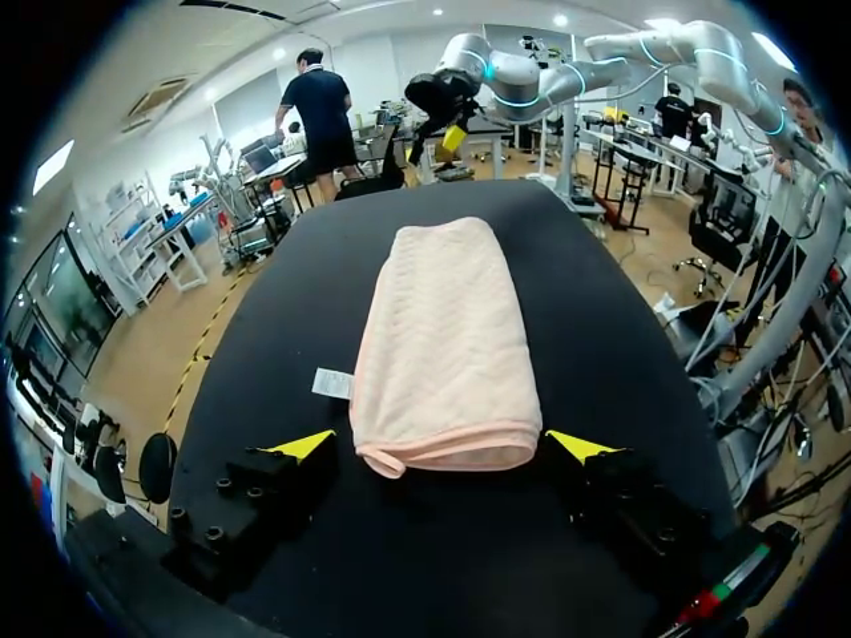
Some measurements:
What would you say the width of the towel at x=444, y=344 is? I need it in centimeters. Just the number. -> 16.3
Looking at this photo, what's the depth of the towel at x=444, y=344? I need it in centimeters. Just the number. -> 26.1
